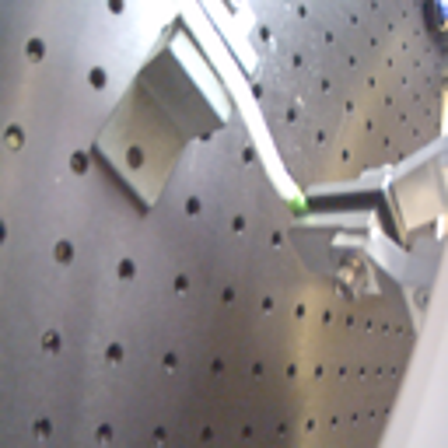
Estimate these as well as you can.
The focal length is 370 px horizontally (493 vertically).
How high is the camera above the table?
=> Roughly 133 millimeters.
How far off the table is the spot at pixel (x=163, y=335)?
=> Roughly 0 millimeters.
